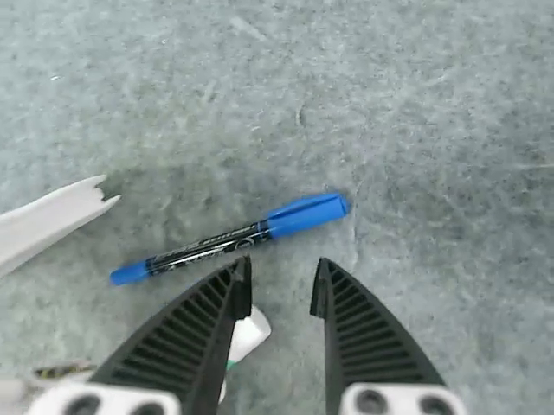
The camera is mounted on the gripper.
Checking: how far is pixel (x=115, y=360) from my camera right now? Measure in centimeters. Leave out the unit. 8.6
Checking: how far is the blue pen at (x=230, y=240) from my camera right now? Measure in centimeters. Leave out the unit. 21.6
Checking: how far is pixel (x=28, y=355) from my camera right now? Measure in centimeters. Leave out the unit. 26.0
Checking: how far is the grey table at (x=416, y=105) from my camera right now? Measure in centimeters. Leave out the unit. 20.3
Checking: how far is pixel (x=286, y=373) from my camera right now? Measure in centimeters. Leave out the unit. 20.5
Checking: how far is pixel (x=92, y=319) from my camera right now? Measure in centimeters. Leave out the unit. 25.0
